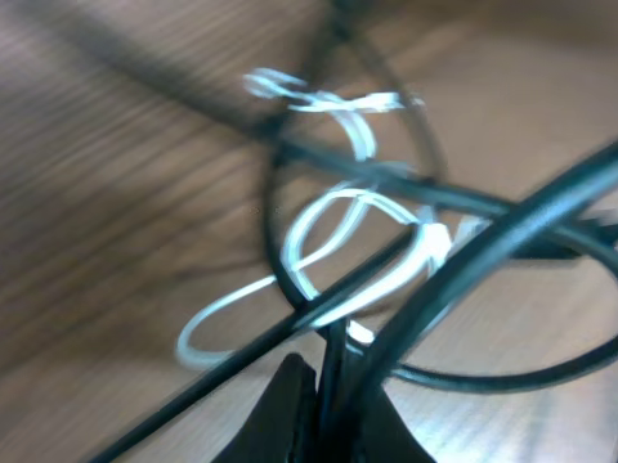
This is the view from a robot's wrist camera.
**Question:** Camera-to-surface at column 165, row 94 range? A rough figure will do.
**Answer:** 238 millimeters

**Question:** What distance separates the surface at column 603, row 443 from the camera? A rough figure will do.
**Answer:** 223 millimeters

**Question:** In terms of distance to the camera, which is greater: the surface at column 518, row 181 or the surface at column 59, row 373?
**Answer:** The surface at column 518, row 181

**Question:** The surface at column 511, row 386 — depth? A rough figure will do.
**Answer:** 224 millimeters

**Question:** If I'm looking through this camera, how far away is the surface at column 144, row 372? A rough figure will do.
**Answer:** 198 millimeters

**Question:** How far off is the surface at column 131, row 332 from whoever took this picture? A rough figure will do.
**Answer:** 202 millimeters

**Question:** Estimate, in the real 3D scene, the distance from the surface at column 144, row 372 to the surface at column 511, row 386. A rough figure will do.
**Answer:** 191 millimeters

**Question:** How far is the surface at column 518, row 181 to the surface at column 165, row 94? A rough figure will do.
**Answer:** 221 millimeters

